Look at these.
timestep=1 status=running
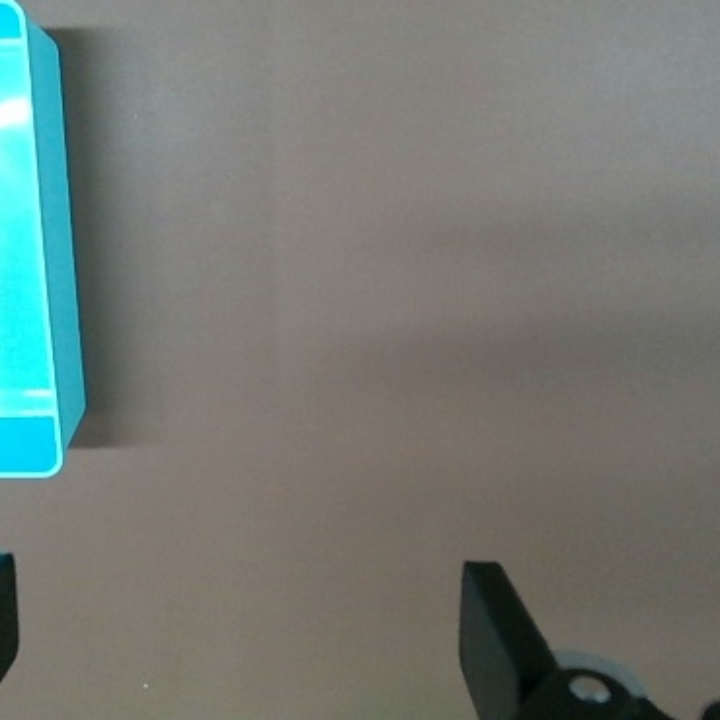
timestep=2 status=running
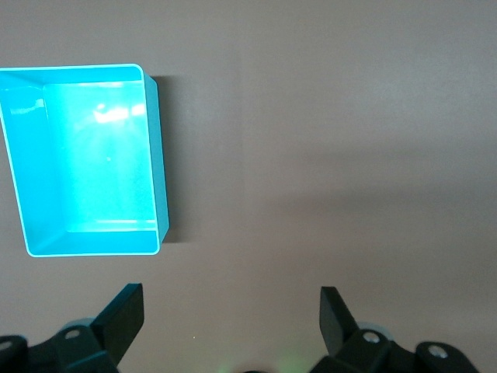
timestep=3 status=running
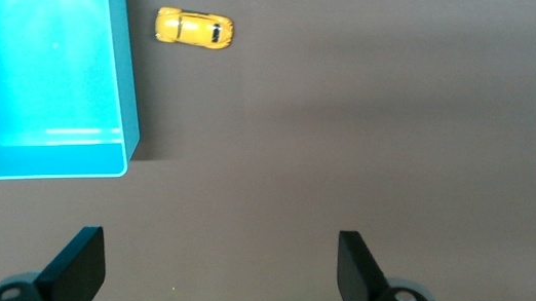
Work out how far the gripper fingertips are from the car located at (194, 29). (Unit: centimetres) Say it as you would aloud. Forty-one centimetres.
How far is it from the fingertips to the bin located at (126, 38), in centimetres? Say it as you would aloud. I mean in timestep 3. Forty-four centimetres.
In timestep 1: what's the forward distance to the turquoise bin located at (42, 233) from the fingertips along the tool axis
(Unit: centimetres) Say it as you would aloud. Thirty-five centimetres.
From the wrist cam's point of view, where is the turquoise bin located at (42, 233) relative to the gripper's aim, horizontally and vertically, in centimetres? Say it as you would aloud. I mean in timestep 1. Sixteen centimetres left / nine centimetres up.
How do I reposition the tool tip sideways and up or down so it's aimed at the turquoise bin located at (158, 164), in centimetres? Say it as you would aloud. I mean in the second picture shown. Sixteen centimetres left / seven centimetres up.
